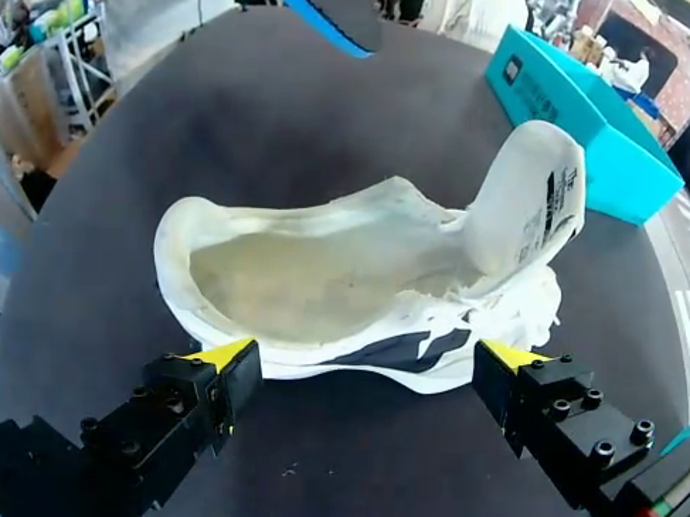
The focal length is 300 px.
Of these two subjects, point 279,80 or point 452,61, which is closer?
point 279,80

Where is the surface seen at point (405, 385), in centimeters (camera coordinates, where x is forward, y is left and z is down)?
(20.4, -4.3, 9.5)

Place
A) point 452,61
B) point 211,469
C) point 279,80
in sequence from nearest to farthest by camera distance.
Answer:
point 211,469
point 279,80
point 452,61

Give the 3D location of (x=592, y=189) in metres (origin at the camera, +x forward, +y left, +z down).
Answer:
(0.306, -0.349, -0.092)

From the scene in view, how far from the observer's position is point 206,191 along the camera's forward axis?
10.24 inches

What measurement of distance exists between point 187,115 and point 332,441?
1.255ft

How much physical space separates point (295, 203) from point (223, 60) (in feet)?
1.12

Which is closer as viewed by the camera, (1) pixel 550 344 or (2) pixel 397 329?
(2) pixel 397 329

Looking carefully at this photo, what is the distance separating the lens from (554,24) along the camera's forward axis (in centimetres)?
224.6

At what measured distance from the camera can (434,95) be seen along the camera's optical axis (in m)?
0.41

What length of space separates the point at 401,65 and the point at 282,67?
215 millimetres

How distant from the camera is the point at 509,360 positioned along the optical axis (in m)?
0.08

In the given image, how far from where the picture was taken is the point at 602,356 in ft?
0.75

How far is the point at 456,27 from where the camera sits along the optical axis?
79.5 cm

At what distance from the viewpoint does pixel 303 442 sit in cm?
17.6

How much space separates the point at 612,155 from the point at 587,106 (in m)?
0.07

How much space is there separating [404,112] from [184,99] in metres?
0.31

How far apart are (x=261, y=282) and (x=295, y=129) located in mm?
209

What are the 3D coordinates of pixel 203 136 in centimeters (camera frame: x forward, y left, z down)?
(29.4, 16.5, -13.5)

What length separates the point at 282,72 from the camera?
381mm

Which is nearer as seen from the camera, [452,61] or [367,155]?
[367,155]

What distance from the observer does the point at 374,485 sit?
165 millimetres

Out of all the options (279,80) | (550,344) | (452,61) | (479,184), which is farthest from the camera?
(452,61)
